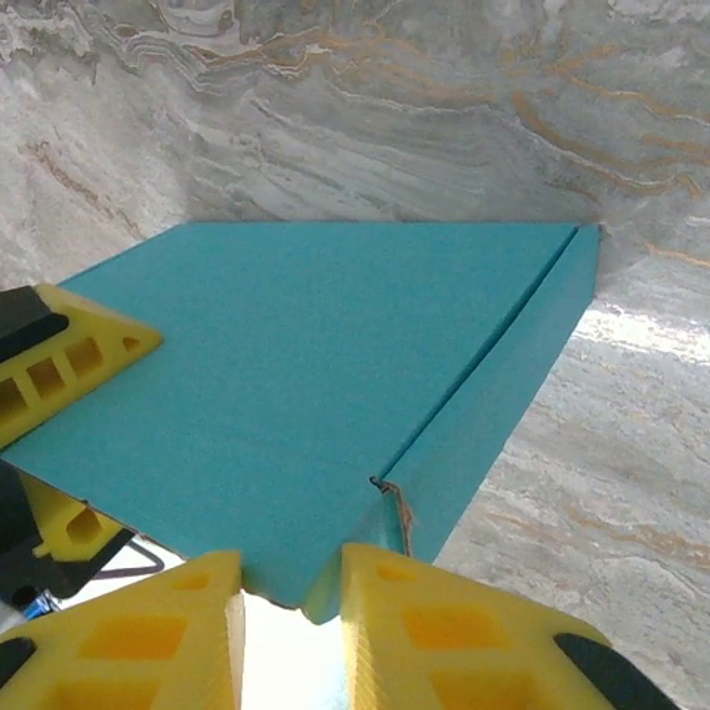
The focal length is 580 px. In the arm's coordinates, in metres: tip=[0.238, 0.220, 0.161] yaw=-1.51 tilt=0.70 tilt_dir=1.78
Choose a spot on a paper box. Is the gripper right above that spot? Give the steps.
Paper box: at (302, 370)
Where the gripper would land: (295, 574)
Gap right in the image ≈ -0.035 m
Gap up in the image ≈ 0.002 m
Image right, in the arm's axes = (cos(yaw), sin(yaw)) = (cos(-1.51), sin(-1.51)) = (0.061, -0.998)
Image up, in the arm's axes = (-sin(yaw), cos(yaw)) = (0.998, 0.061)
Move = gap right · image right + gap up · image up = -0.035 · (0.061, -0.998) + 0.002 · (0.998, 0.061) = (0.000, 0.035) m
Goal = tip + move = (0.238, 0.220) + (0.000, 0.035) = (0.238, 0.255) m
Distance to move = √(0.000² + 0.035²) = 0.035 m
Lined up (within 0.02 m)? 0.035 ≥ 0.02, so no
